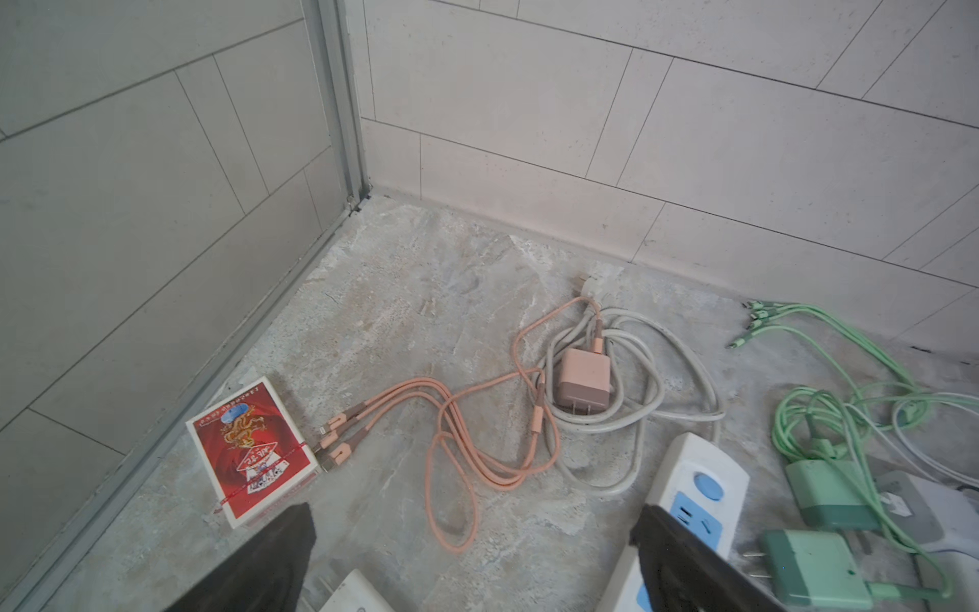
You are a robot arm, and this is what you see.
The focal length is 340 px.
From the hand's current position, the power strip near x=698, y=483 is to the right.
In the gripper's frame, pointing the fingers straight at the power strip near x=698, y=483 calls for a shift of 16.3 centimeters to the right and 12.3 centimeters down.
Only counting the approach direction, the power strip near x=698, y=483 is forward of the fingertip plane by 11.0 centimeters.
